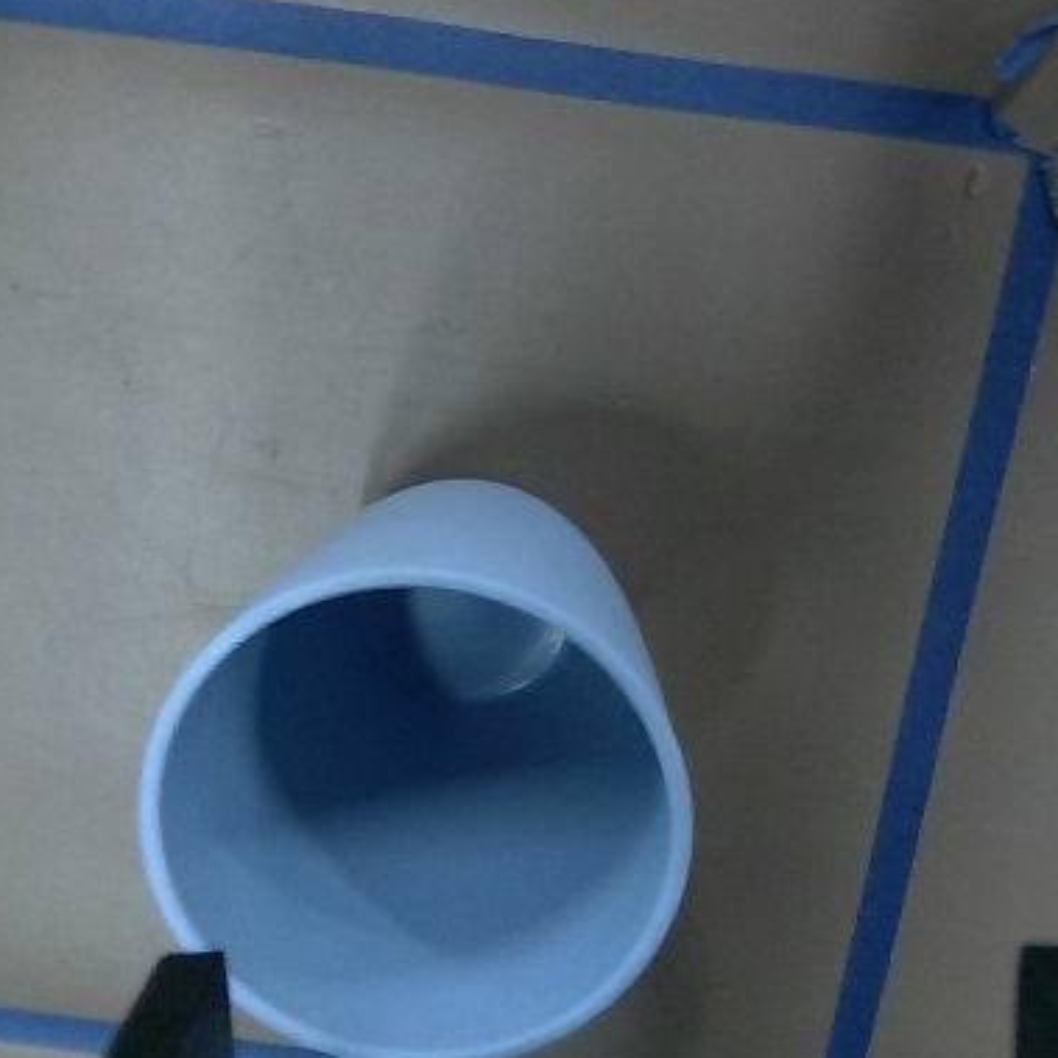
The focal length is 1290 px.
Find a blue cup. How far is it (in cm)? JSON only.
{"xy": [414, 799], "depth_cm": 25.8}
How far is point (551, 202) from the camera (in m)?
0.264
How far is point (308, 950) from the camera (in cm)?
20.8
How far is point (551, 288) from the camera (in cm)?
26.9
